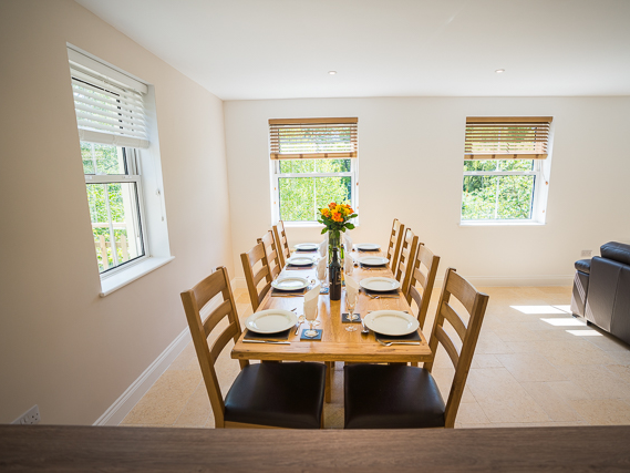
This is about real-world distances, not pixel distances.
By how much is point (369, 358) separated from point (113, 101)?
2174 millimetres

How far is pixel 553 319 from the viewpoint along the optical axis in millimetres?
3054

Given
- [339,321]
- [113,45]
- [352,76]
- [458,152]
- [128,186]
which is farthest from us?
[458,152]

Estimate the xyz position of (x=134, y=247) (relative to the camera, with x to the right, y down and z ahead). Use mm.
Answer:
(-1315, 81, 2429)

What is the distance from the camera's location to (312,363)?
5.33ft

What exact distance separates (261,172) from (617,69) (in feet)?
11.8

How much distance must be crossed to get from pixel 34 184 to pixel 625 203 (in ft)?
18.3

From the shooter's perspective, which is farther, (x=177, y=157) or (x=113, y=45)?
(x=177, y=157)

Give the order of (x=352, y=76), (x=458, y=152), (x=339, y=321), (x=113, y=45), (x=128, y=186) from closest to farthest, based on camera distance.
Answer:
(x=339, y=321) < (x=113, y=45) < (x=128, y=186) < (x=352, y=76) < (x=458, y=152)

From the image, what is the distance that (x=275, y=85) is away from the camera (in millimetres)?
3243

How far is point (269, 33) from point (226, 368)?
233 cm

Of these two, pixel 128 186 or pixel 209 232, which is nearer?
pixel 128 186

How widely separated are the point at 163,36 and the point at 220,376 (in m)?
2.31

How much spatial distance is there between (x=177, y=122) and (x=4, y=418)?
7.13ft

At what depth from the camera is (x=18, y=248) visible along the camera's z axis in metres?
1.40

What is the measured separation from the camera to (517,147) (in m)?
3.85

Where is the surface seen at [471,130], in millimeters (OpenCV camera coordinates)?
(1893, -1286, 3820)

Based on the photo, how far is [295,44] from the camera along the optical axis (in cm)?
225

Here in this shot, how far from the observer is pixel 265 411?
1332 mm

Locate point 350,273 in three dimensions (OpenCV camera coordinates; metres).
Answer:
(0.22, 0.23, 2.00)

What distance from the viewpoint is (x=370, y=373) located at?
1535 millimetres

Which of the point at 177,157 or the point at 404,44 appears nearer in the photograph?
the point at 404,44

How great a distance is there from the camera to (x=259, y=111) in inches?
152
